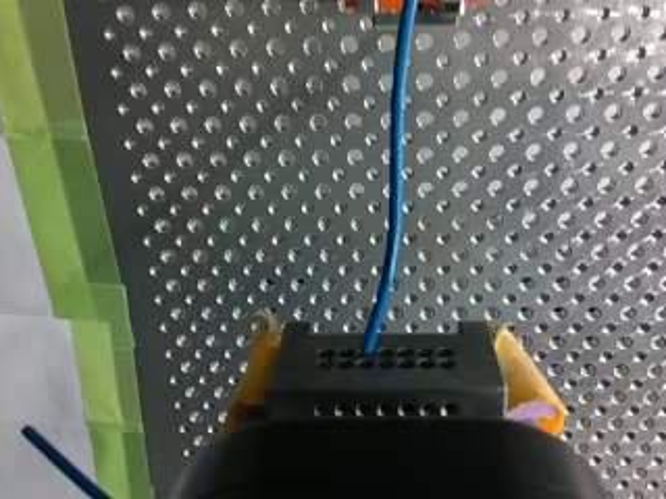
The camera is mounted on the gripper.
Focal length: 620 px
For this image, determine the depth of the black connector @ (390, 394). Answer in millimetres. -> roughly 105 millimetres
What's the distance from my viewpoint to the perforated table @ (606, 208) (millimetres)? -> roughly 348 millimetres
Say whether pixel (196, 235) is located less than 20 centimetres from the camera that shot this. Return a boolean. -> false
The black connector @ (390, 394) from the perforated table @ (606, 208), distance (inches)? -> roughly 11.3 inches
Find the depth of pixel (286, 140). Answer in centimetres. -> roughly 36.0 centimetres
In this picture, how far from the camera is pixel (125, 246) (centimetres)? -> roughly 39.8 centimetres
